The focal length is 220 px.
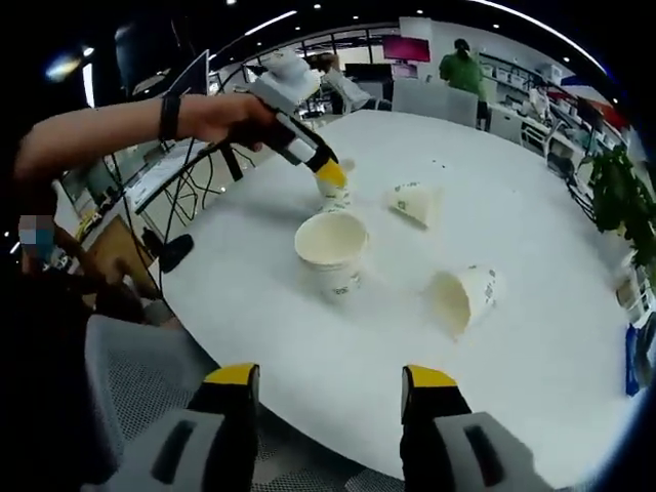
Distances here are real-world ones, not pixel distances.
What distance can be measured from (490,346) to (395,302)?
0.466 feet

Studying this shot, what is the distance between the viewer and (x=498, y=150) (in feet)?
1.758

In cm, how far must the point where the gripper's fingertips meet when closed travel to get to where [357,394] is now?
11.0

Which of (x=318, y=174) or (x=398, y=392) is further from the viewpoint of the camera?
(x=318, y=174)

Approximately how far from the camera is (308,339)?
0.244m

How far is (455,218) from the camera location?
13.15 inches

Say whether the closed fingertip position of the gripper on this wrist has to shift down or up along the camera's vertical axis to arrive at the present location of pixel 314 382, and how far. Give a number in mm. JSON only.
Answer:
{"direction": "down", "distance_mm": 78}

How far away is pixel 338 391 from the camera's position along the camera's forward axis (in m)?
0.201

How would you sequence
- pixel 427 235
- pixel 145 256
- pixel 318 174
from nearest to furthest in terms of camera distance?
pixel 318 174 < pixel 427 235 < pixel 145 256

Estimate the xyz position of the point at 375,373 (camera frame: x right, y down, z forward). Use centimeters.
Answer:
(5.0, 12.1, 20.7)

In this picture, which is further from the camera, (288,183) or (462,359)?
(288,183)

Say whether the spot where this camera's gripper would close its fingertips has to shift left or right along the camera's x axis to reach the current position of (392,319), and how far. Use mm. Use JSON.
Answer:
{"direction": "right", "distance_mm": 64}

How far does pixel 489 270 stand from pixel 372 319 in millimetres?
155

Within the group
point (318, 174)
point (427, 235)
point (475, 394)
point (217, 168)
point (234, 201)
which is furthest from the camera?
point (217, 168)

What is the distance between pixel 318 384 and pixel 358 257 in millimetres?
145

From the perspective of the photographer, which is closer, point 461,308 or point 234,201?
point 461,308

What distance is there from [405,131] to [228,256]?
71.2 centimetres

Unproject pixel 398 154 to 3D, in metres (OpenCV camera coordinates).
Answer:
(0.189, -0.298, 0.518)

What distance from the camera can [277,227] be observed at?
0.383 metres

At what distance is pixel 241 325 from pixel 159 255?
0.286 m

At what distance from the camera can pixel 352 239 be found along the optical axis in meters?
0.211

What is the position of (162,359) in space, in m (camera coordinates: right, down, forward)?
(-0.209, 0.122, 0.187)

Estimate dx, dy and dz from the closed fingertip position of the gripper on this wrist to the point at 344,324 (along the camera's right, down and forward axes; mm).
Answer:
(7, 20, 123)

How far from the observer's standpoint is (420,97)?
75.5cm

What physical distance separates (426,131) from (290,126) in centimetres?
67.4

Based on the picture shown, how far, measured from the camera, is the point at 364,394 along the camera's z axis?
19.5 cm

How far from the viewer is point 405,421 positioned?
72 mm
